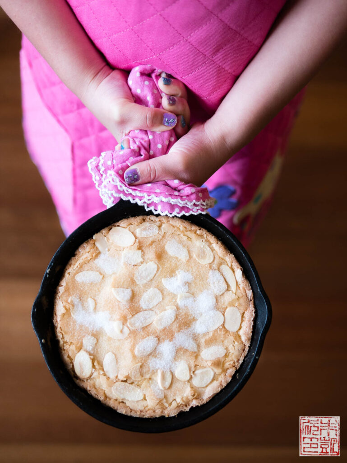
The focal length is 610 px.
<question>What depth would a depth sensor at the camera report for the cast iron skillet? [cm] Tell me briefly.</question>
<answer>Somewhere near 48.1 cm.</answer>
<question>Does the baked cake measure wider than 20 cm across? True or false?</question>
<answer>False</answer>
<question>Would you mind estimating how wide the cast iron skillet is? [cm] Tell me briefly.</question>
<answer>Probably around 18.4 cm.</answer>
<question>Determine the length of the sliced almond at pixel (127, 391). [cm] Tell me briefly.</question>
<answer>2.5 cm or so.</answer>
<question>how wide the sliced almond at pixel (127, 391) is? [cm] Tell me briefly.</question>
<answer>Just about 1.3 cm.</answer>
